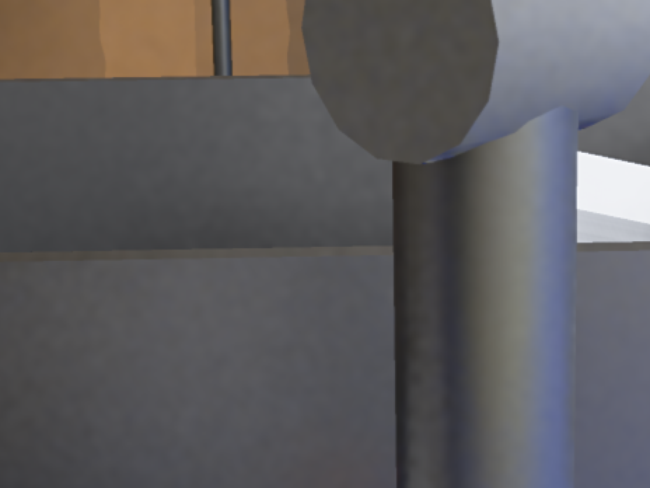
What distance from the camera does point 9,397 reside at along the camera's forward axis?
1.742 ft

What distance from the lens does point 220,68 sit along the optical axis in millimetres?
2683

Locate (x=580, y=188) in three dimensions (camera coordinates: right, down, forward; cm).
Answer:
(10.7, -2.3, 75.5)

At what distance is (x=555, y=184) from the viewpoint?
402 mm

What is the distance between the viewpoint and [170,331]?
526 mm

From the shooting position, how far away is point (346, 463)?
1.753 ft

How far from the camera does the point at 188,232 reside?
917 millimetres

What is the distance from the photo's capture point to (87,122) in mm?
905

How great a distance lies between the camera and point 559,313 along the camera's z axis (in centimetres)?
41.0

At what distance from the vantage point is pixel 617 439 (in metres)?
0.53

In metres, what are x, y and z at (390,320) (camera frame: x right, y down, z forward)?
(0.019, 0.022, 0.524)

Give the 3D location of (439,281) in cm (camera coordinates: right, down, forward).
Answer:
(2.6, 0.8, 40.5)
